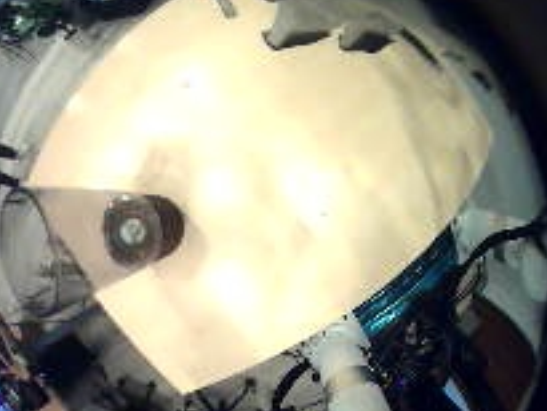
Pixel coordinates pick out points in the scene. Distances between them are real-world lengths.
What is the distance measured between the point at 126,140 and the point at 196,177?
16.8 cm

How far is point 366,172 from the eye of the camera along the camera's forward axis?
1.180 feet

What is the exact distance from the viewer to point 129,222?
172mm

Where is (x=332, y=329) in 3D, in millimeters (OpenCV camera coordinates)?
(140, 243, 377)

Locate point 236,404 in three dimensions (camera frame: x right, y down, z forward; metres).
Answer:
(-0.133, 1.321, 0.910)

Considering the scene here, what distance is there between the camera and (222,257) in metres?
0.334

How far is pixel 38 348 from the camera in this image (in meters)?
0.289

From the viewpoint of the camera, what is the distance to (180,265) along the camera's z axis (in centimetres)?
32.7

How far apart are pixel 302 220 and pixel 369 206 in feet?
0.400

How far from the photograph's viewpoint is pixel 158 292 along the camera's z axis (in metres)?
0.320

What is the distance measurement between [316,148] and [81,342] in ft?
7.212

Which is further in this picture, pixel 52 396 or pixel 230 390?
pixel 230 390

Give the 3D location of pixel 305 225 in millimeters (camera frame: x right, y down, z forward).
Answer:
(53, 32, 348)

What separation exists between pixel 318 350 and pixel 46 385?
110.7cm

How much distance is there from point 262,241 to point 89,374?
7.615 feet

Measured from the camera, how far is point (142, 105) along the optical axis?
0.333 meters

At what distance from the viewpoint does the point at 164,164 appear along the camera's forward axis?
13.07 inches

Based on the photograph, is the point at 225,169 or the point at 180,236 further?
the point at 225,169

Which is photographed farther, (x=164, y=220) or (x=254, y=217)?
(x=254, y=217)

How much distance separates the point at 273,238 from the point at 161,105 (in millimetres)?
320

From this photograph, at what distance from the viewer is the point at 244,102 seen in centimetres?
34.8
